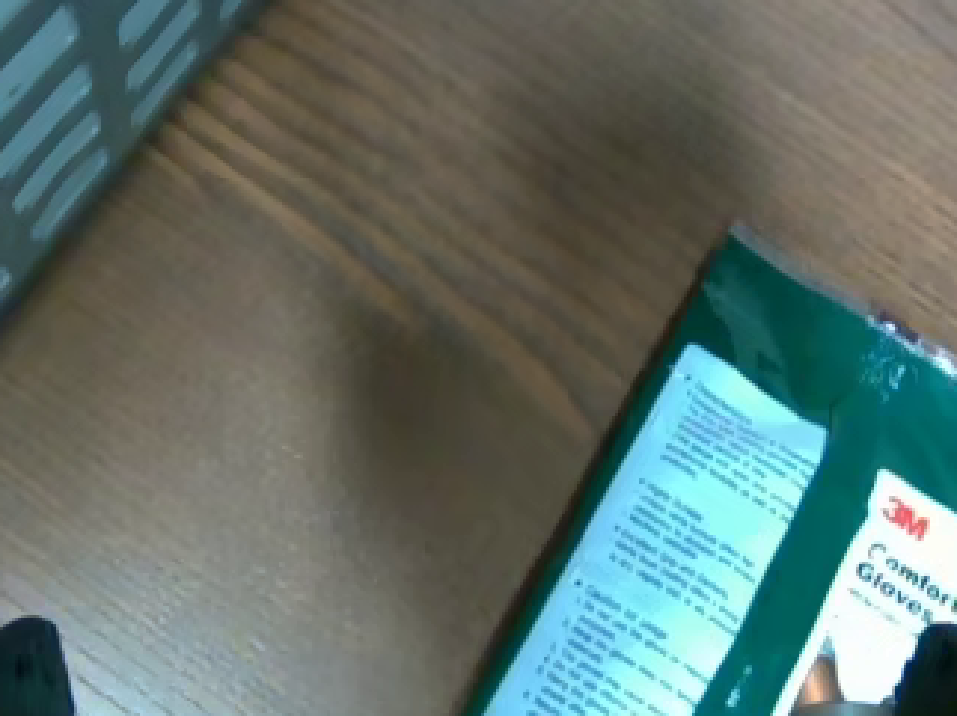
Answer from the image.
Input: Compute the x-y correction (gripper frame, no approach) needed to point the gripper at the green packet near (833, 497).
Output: right 105 mm and down 96 mm
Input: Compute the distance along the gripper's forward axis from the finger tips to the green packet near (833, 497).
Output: 162 mm
